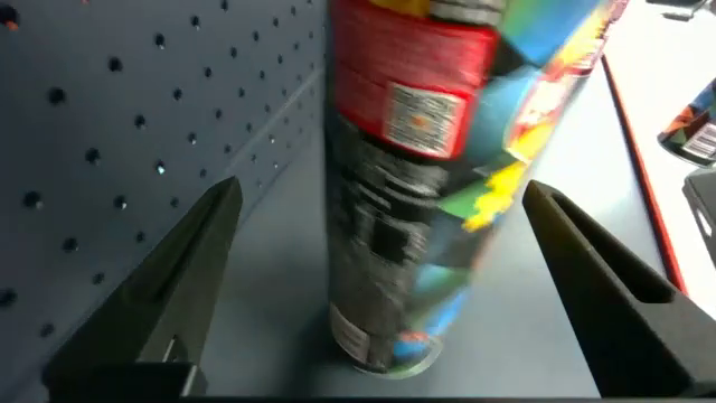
Query: Answer this for the image: the point at (72, 382) closer to the camera than the point at (453, 348)? Yes or no?
Result: Yes
Query: How far does the camera sit from the point at (352, 269)? Answer in a sentence.
Result: Relative to the camera, the point at (352, 269) sits at a depth of 13.5 centimeters.
Query: how far away is the point at (389, 235) from the camera in this shot
Answer in a sentence.
Result: The depth of the point at (389, 235) is 11.4 centimeters.
Query: What's the depth of the point at (633, 353) in this frame? Answer in a sentence.
Result: The estimated depth of the point at (633, 353) from the camera is 7.7 centimeters.
Query: Please report the distance between the lens and the point at (128, 373). Answer in a sentence.
Result: The range from the camera to the point at (128, 373) is 6.2 centimeters.
Query: The point at (352, 137) is how far from the camera? Answer in a sentence.
Result: The range from the camera to the point at (352, 137) is 9.8 centimeters.
